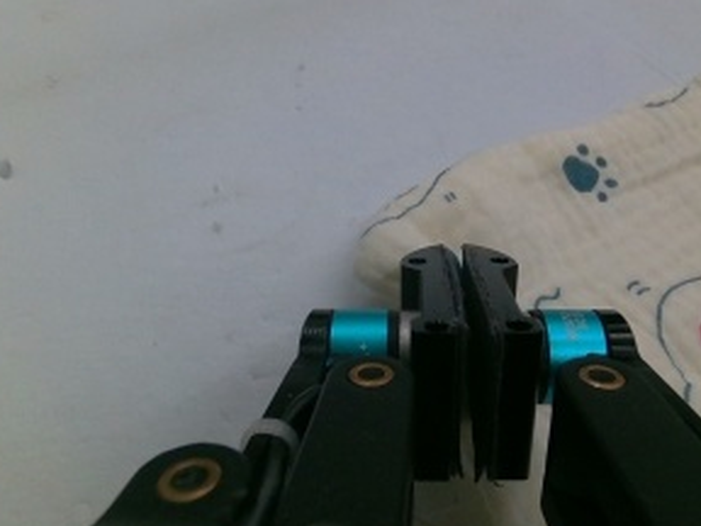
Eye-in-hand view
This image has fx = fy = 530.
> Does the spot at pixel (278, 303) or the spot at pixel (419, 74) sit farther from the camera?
The spot at pixel (419, 74).
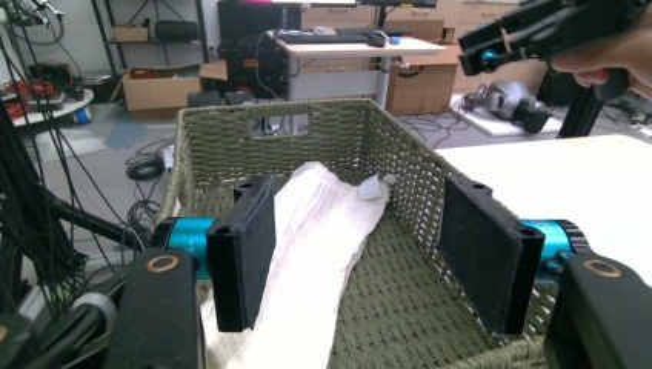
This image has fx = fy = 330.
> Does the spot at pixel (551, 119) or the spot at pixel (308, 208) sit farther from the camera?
The spot at pixel (551, 119).
